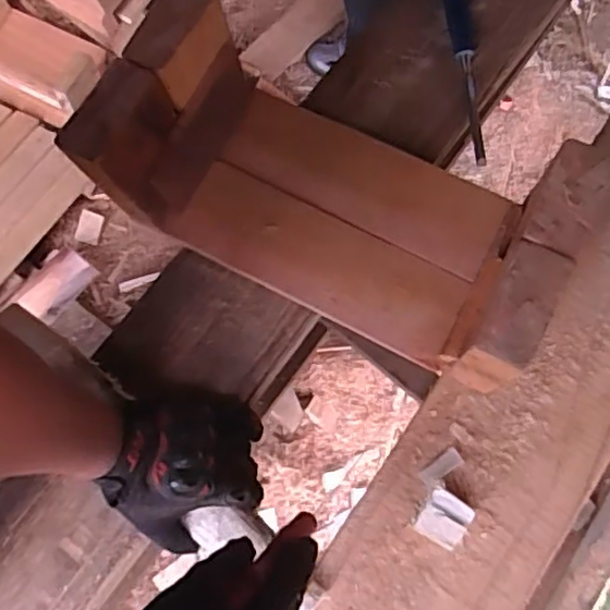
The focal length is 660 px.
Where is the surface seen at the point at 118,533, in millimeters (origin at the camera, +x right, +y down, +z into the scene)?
(-172, 209, 626)

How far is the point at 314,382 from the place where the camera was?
4.300 ft

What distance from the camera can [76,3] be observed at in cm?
126.5

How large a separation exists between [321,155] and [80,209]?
0.803 m

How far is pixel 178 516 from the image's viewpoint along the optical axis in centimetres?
58.5

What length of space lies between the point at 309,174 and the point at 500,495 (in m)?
0.357

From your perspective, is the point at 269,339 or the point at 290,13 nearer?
the point at 269,339

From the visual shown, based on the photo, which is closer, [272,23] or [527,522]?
[527,522]

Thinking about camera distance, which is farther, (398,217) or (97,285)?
(97,285)

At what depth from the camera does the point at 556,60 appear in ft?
4.970

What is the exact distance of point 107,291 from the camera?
1340 mm

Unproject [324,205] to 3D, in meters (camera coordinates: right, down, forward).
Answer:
(0.019, -0.101, 0.666)

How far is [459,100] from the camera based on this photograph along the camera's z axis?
694 millimetres

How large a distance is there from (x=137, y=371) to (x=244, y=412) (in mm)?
114

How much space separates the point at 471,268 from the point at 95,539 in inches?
16.93

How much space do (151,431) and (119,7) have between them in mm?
1005

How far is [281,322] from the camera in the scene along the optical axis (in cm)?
65.6

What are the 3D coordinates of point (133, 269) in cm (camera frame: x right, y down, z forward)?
(-34.6, -7.2, 134.5)

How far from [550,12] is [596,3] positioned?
39.70 inches

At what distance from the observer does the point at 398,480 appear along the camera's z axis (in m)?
0.622

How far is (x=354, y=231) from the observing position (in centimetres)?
65.8
